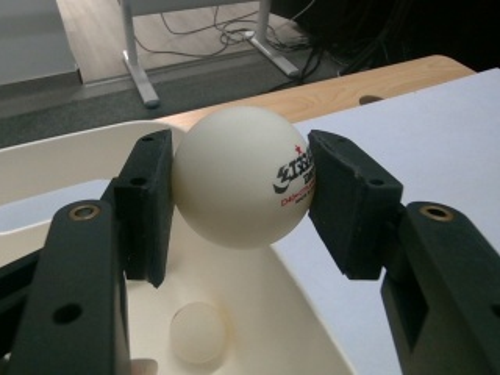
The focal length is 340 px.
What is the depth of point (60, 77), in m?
1.70
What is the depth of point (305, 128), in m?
0.45
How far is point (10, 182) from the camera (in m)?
0.19
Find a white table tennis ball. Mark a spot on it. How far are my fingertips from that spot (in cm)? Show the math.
Where the fingertips would meet: at (233, 173), depth ≈ 10.8 cm
White table tennis ball: at (199, 330), depth ≈ 24.5 cm
Forward = object depth - fingertip depth = 24.5 - 10.8 = 13.7 cm
Right of the fingertips ≈ -1.9 cm
Down from the fingertips ≈ 10.8 cm
Distance = √(forward² + right² + down²) = √(13.7² + (-1.9)² + 10.8²) = 17.5 cm
